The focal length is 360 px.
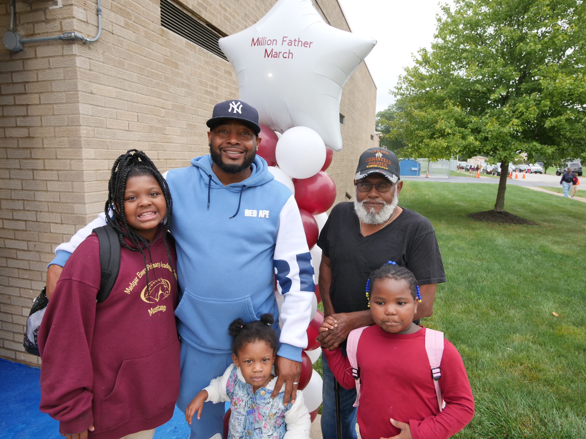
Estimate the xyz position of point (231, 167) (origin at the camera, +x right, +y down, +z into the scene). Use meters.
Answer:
(-0.31, -0.27, 1.83)

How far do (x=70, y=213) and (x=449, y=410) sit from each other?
308 centimetres

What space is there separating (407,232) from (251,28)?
1954 millimetres

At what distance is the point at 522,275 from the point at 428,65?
8094 millimetres

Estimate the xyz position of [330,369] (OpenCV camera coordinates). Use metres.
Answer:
(0.22, 0.89, 2.12)

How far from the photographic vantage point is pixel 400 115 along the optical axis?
13614 mm

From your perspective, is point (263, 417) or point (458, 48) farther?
point (458, 48)

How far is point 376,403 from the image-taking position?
5.49 ft

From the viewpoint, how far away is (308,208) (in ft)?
8.94

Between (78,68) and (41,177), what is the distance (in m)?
0.98

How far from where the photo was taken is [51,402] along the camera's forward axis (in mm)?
1385

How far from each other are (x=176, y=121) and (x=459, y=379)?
3.76 m

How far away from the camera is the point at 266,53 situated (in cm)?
255

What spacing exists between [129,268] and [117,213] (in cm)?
26

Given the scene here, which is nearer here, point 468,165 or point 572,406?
point 572,406

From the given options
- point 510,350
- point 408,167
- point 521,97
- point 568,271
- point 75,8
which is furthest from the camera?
point 408,167

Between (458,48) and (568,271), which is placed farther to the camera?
(458,48)

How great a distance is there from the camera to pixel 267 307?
1.91 metres

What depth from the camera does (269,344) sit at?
1.74 m

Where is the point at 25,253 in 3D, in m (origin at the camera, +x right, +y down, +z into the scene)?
(-2.44, 0.31, 3.26)

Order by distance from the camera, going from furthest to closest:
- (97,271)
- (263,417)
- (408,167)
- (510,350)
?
(408,167)
(510,350)
(263,417)
(97,271)

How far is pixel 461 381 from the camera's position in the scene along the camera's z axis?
1541mm

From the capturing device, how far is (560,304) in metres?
5.05
